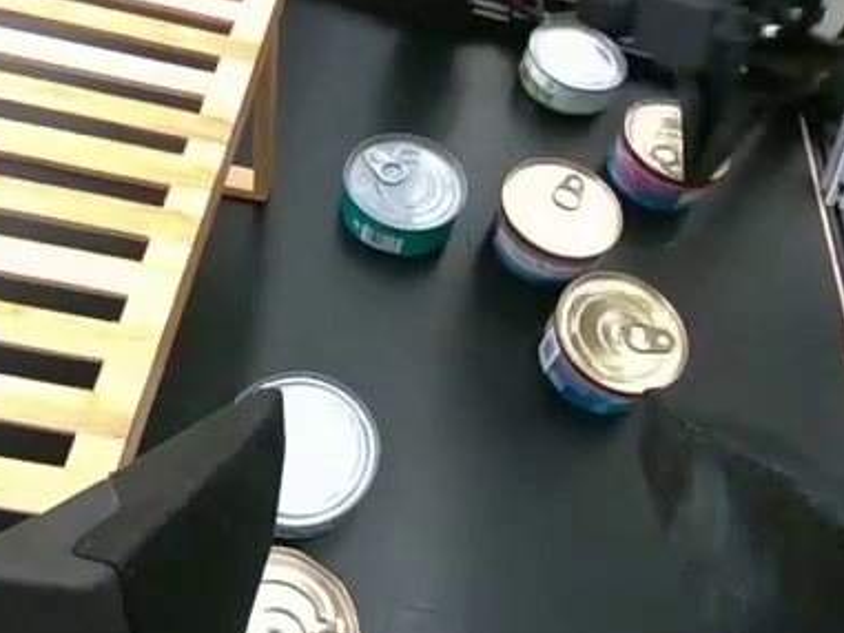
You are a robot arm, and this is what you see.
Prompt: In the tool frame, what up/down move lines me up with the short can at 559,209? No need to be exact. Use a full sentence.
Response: The gripper's vertical error to the short can at 559,209, expressed in its own frame, is 6 cm down.

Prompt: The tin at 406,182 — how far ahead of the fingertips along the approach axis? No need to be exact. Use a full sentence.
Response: Only counting the approach direction, the tin at 406,182 is forward of the fingertip plane by 39 cm.

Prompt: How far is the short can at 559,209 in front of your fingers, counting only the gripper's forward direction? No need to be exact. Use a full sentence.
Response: The gripper's remaining advance to be level with the short can at 559,209 is 39 cm.

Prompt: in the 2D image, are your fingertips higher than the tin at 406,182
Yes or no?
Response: No.

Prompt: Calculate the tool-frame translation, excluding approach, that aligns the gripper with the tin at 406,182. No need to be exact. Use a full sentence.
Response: In the gripper's frame, pointing the fingers straight at the tin at 406,182 calls for a shift of 1 cm left and 4 cm down.

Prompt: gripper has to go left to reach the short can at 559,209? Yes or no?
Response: no

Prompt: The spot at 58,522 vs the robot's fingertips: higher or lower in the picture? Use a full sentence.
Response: In the picture, the spot at 58,522 appears lower than the robot's fingertips.

